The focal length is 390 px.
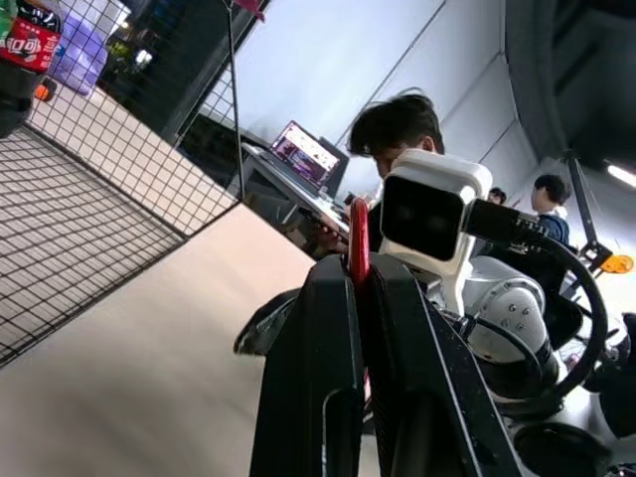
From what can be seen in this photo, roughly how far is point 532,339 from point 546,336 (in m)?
0.016

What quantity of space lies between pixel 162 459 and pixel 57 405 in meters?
0.052

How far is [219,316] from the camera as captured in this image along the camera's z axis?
31.4cm

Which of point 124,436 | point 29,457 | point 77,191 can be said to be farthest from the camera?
point 77,191

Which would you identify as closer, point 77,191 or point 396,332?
point 396,332

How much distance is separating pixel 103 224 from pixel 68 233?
0.043 meters

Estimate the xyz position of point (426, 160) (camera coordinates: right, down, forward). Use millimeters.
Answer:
(49, -37, 177)

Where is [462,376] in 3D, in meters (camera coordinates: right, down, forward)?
(0.023, 0.022, 0.063)

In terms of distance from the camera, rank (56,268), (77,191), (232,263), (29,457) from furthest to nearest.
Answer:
(232,263) → (77,191) → (56,268) → (29,457)

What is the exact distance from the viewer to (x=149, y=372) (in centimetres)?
22.0

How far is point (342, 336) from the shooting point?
6.5 cm

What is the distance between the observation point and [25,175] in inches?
11.93

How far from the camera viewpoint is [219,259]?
16.00 inches

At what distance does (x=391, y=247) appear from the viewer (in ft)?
0.670

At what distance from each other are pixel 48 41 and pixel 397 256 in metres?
0.305

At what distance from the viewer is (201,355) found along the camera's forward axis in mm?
261

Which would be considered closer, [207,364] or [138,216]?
[207,364]

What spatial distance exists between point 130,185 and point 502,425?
432mm

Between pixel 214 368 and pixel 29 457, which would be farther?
pixel 214 368

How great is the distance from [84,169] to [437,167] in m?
0.354

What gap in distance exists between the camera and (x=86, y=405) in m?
0.179

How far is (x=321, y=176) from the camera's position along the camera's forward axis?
5.249ft

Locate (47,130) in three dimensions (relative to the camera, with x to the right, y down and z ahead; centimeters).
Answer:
(-27.7, -11.4, 39.7)
